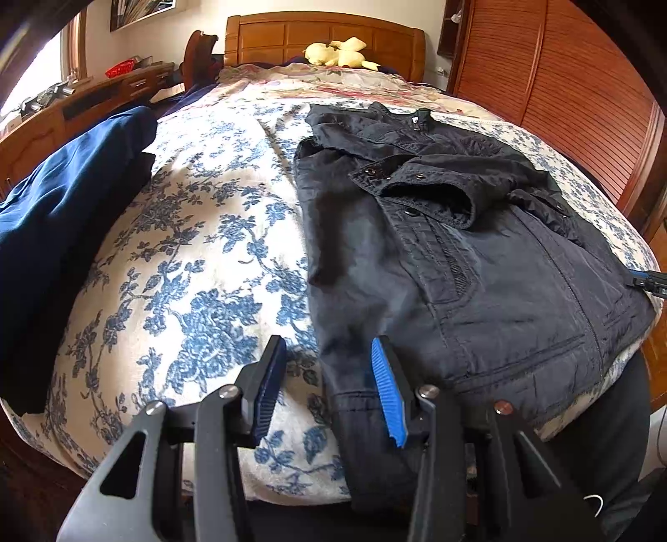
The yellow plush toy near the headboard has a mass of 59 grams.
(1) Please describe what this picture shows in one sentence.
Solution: Two black grippers are positioned in front of a dark jacket laid on a bed with a blue and white floral cover, in a room with wooden furniture and a yellow plush toy near the headboard.
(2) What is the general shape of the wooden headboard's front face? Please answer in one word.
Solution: Rectangular
(3) From where the camera is, is point column 285, row 430 the more distant one compared to the bed at column 200, row 259? Answer yes or no.
Solution: no
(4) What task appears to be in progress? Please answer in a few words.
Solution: Handling or folding clothing
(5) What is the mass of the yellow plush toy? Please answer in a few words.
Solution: 59 grams
